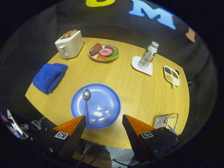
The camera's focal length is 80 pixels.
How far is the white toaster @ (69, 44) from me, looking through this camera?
33.8 cm.

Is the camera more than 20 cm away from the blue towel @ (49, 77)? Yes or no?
Yes.

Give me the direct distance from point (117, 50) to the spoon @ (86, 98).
41.0 cm.

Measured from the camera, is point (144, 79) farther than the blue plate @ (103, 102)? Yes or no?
Yes.

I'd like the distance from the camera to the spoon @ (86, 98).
29.5 cm.

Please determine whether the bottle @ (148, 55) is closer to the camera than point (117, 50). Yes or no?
Yes.

